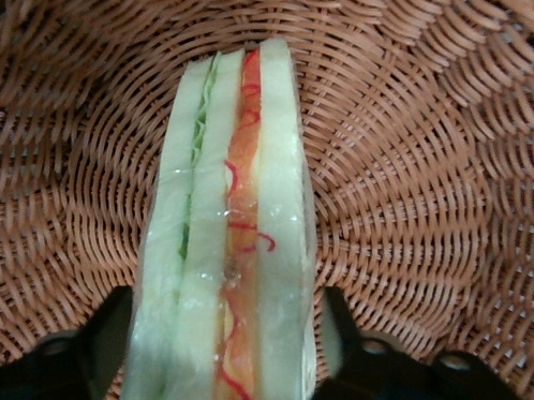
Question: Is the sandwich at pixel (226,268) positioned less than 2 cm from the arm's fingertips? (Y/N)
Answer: N.

